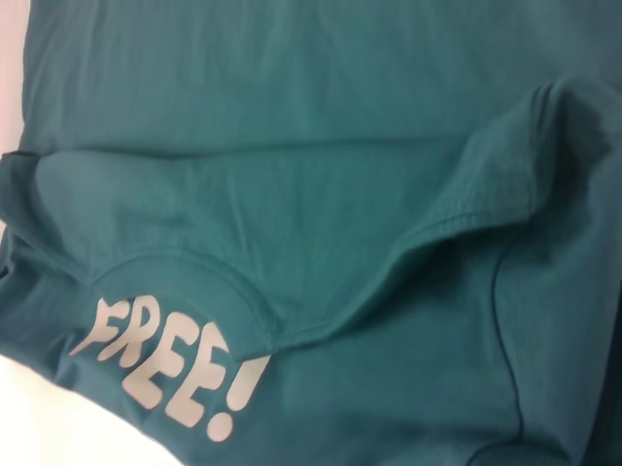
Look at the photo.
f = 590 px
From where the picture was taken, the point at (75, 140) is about 456 mm away.
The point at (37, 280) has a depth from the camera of 459 mm.
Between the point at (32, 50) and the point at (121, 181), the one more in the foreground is the point at (121, 181).
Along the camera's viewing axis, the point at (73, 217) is 429 mm out.
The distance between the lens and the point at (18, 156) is 486 mm.
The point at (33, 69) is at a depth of 523 mm.
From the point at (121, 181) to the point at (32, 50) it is 229 mm.
